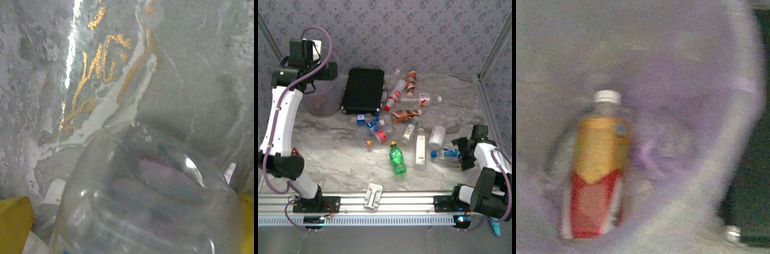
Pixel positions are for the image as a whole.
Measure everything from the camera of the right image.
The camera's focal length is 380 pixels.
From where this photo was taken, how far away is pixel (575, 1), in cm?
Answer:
34.7 cm
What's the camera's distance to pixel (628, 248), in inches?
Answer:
7.3 in
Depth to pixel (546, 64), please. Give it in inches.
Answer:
16.0 in
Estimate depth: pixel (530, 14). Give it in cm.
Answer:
34.6 cm
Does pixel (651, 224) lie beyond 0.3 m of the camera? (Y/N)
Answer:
N
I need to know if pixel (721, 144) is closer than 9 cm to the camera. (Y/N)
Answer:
N
